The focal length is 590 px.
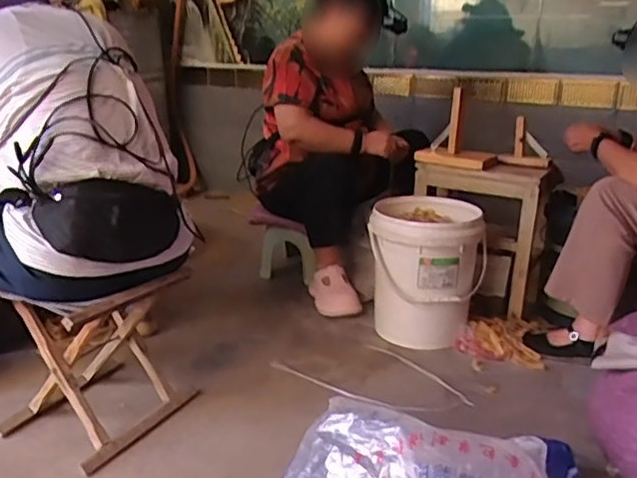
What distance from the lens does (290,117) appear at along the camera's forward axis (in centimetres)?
166.7

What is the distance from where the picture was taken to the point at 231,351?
59.20 inches

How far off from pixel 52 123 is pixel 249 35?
5.762ft

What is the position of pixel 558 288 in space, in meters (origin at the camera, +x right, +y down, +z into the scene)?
(0.588, 0.122, 1.445)

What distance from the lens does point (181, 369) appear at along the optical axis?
1378 millimetres

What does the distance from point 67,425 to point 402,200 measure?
99.7cm

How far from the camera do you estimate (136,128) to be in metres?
1.124

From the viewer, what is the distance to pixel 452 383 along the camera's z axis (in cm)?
137.7

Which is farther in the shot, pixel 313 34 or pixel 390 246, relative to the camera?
pixel 313 34

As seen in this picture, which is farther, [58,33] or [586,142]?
[586,142]

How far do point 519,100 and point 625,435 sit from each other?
143.0 centimetres

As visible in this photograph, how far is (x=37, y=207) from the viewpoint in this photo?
1.030 m

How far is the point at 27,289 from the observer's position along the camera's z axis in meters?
1.065

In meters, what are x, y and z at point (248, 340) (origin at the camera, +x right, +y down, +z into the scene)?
(-0.185, 0.268, 1.562)

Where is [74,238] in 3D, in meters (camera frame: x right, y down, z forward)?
(-0.413, -0.002, 1.004)

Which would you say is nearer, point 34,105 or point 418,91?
point 34,105

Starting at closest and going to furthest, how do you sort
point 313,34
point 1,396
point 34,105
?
1. point 34,105
2. point 1,396
3. point 313,34

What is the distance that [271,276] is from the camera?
199.3cm

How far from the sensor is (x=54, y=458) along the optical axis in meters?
1.123

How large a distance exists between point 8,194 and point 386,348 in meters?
0.944

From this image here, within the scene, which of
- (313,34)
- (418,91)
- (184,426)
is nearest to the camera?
(184,426)

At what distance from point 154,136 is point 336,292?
0.779m

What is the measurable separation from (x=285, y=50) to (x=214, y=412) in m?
0.948
